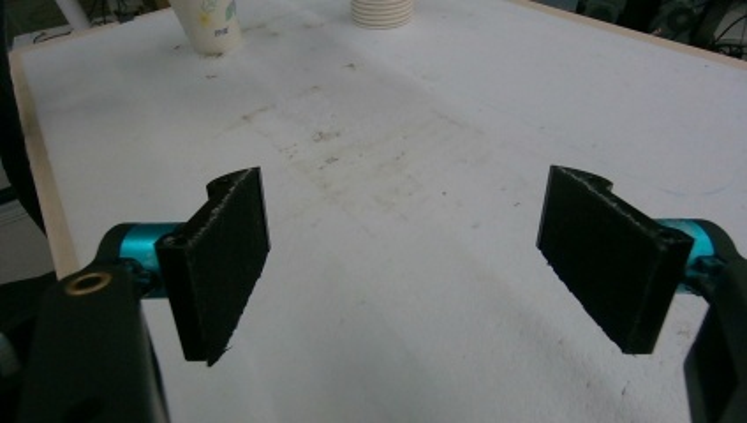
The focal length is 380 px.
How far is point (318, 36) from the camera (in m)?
0.424
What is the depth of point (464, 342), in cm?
17.6
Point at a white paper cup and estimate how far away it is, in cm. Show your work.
Location: (208, 20)
Edges: (182, 27), (238, 27)
Apparent size = 238 − 182 = 56 px
Real size ≈ 5.5 cm
Distance from the camera = focal length × real size / apparent size = 380 × 5.5 / 56 = 37.3 cm
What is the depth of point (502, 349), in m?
0.172
